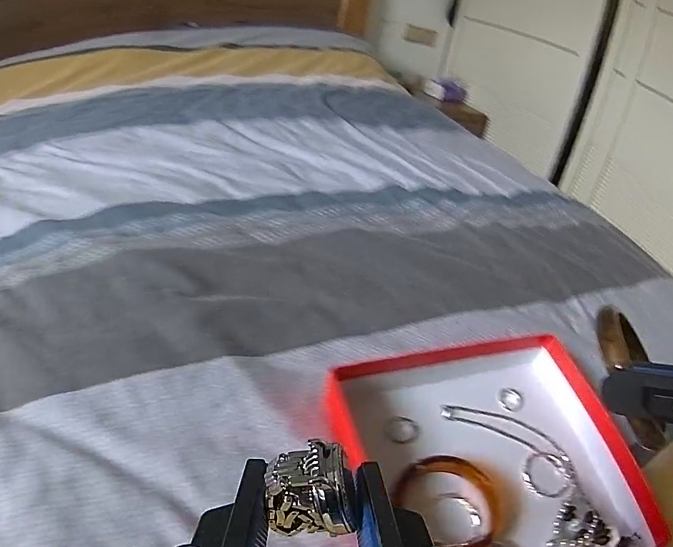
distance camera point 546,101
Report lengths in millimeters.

1513 mm.

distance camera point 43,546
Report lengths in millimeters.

172 mm.

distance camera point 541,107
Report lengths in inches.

60.5 in.

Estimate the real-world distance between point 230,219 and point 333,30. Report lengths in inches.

53.5 in.

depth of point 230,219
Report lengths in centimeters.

48.4 cm.

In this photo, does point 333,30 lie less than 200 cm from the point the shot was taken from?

Yes.

